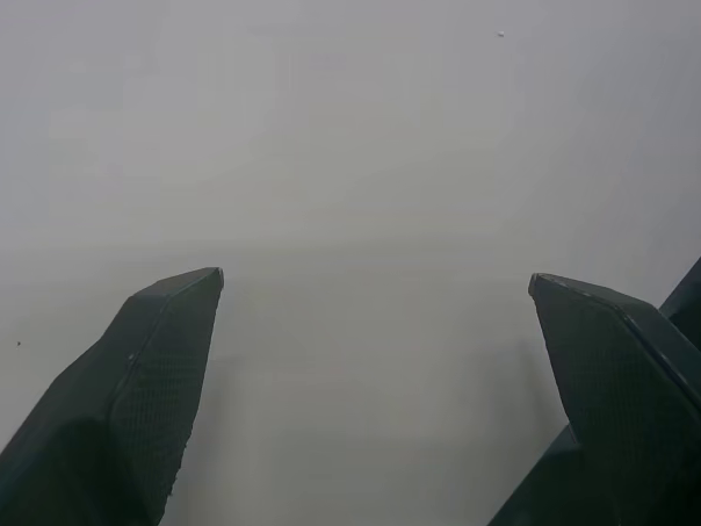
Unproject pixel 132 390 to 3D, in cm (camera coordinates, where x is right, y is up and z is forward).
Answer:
(-2.9, -1.7, 6.1)

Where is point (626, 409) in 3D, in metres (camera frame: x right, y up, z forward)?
(0.041, -0.022, 0.067)

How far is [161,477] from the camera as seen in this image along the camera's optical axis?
6.9cm

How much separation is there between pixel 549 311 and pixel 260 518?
6.9 centimetres

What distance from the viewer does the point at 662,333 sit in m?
0.066

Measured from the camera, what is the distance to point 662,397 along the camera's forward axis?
0.202 feet

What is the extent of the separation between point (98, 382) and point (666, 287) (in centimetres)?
13.4

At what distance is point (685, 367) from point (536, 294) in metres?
0.036

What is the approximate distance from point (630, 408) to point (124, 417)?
0.071 m

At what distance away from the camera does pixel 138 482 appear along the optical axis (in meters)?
0.062

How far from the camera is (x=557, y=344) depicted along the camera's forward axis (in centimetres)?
8.8

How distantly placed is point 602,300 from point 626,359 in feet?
0.036

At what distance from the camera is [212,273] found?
9.7 centimetres

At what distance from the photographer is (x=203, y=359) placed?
0.090 meters

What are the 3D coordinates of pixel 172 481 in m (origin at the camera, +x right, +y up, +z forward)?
(-0.029, -0.035, 0.073)

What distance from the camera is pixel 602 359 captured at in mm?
74

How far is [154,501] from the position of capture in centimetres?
6.7
